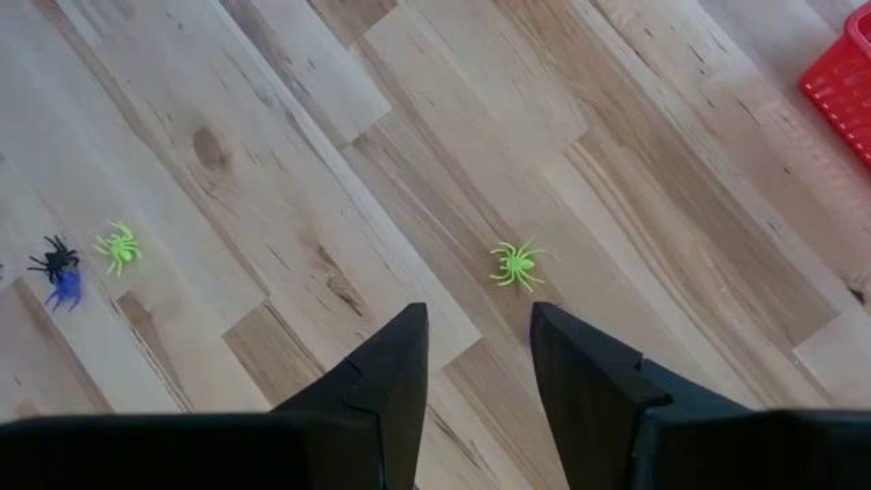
the green spider @ (517, 264) lateral offset relative to the gripper:
right 0.034 m
fingers to the green spider @ (517, 264) forward along the approach axis:
0.148 m
